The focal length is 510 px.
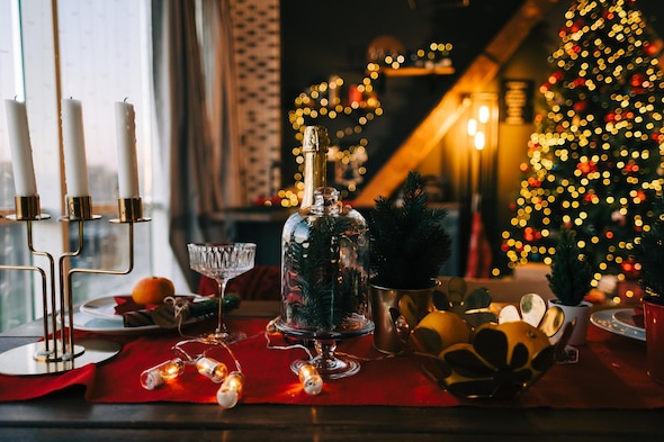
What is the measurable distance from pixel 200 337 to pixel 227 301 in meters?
0.16

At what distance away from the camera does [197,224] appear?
3.39m

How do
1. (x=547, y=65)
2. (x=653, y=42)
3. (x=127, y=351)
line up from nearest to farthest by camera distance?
(x=127, y=351), (x=653, y=42), (x=547, y=65)

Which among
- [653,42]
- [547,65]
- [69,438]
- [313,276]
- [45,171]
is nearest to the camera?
[69,438]

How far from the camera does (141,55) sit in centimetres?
316

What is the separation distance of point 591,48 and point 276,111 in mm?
2577

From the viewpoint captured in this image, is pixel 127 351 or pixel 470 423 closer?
pixel 470 423

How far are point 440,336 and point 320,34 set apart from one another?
4332mm

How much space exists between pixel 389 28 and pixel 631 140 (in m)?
2.19

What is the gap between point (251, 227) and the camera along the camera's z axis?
3.98 metres

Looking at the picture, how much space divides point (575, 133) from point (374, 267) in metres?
3.50

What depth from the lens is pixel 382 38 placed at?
4496 millimetres

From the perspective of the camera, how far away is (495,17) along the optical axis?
4.54m

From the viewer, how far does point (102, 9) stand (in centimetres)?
272

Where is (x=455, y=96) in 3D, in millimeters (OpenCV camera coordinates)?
(1085, -1100, 4503)

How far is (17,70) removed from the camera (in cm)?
220

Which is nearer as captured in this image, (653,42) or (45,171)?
(45,171)

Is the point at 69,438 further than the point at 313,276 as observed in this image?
No

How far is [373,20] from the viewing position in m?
4.59

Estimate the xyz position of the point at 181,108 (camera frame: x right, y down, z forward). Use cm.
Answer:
(-96, -72, 326)

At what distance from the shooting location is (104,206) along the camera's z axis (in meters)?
2.68

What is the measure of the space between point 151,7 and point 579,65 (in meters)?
3.08

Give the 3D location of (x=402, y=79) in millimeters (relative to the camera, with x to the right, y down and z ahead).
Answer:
(630, -1271, 4582)
